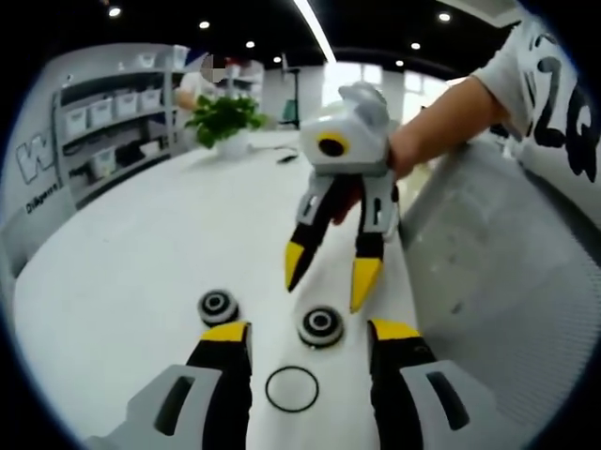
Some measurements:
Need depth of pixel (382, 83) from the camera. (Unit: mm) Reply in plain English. Along the camera's viewing axis, pixel (382, 83) is 3454 mm out.
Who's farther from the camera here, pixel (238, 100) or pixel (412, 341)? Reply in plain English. Checking pixel (238, 100) against pixel (412, 341), the farther from the camera turns out to be pixel (238, 100).
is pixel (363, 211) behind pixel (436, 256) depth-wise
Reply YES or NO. NO
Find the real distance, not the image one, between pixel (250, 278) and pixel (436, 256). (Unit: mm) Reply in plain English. Measured point to point, pixel (250, 278) and pixel (436, 256) are 252 mm apart.
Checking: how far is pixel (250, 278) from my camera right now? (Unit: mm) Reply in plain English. Along the camera's viewing axis, pixel (250, 278) is 230 mm out.
